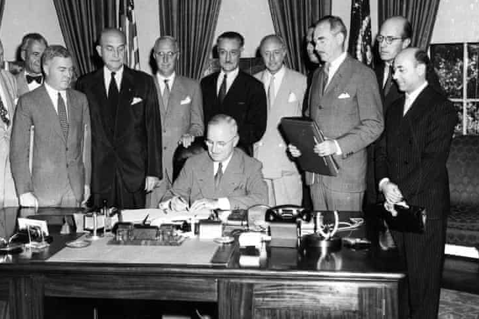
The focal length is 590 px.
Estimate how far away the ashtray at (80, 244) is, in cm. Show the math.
Opposite edges: (65, 244), (91, 243)
Real size ~ 12.1 cm
Apparent size = sqrt((91 - 65)**2 + (244 - 243)**2) = 26 px
Depth = focal length * real size / apparent size = 590 * 12.1 / 26 = 274.6 cm
